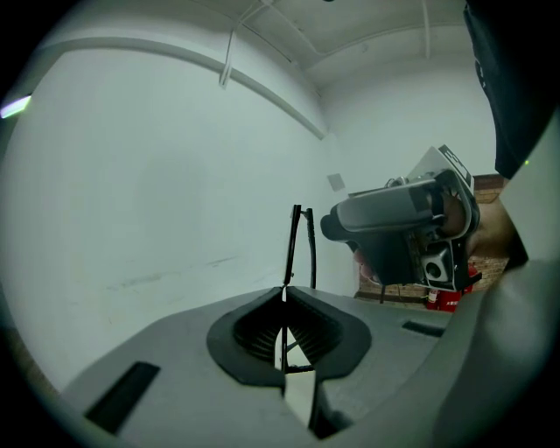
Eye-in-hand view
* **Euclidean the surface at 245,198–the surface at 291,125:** 33.5 inches
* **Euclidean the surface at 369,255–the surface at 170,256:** 21.5 inches
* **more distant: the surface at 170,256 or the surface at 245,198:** the surface at 245,198
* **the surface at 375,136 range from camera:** 45.7 inches
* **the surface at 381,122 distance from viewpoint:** 42.8 inches
